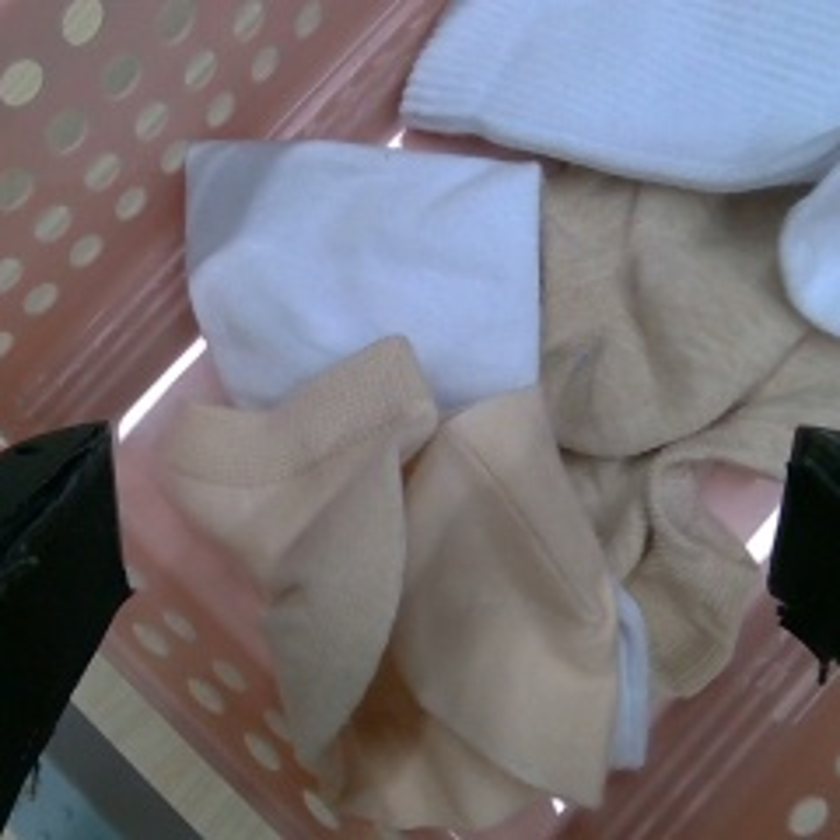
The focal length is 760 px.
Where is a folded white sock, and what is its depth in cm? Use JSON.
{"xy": [372, 264], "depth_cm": 17.0}
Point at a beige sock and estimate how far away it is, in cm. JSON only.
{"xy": [666, 390], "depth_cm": 16.4}
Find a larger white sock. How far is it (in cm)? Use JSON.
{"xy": [761, 120], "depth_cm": 16.6}
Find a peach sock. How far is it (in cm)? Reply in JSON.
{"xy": [460, 614], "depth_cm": 14.1}
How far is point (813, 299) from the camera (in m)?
0.16
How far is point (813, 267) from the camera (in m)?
0.16
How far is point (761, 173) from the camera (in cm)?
15.5
